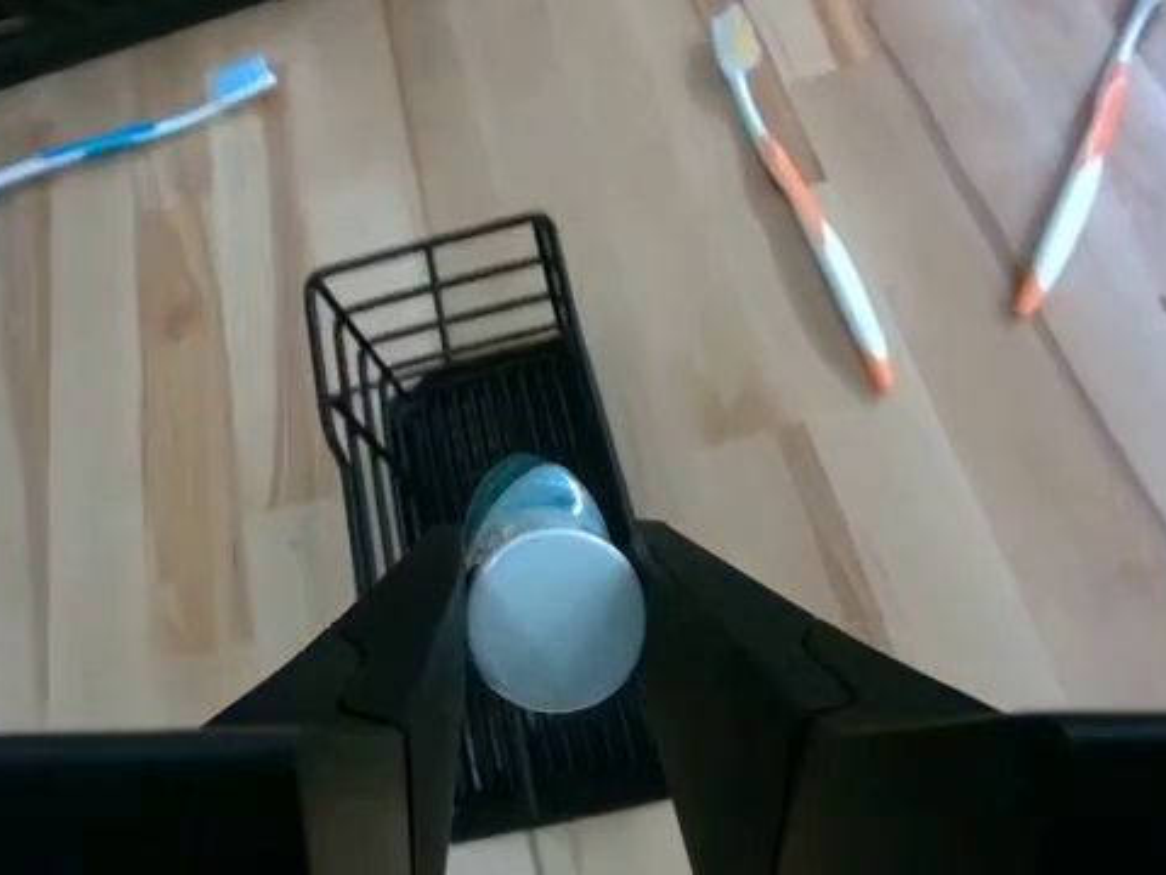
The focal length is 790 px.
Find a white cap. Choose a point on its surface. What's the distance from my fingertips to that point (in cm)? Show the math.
Where the fingertips would meet: at (562, 563), depth ~ 10.9 cm
White cap: at (557, 611), depth ~ 9.1 cm
Forward = object depth - fingertip depth = 9.1 - 10.9 = -1.8 cm
Right of the fingertips ~ -0.2 cm
Down from the fingertips ~ 0.3 cm
Total distance = sqrt(forward**2 + right**2 + down**2) = sqrt((-1.8)**2 + (-0.2)**2 + 0.3**2) = 1.8 cm
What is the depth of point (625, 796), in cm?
25.4
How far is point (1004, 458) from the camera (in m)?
0.272
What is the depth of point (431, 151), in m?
0.364
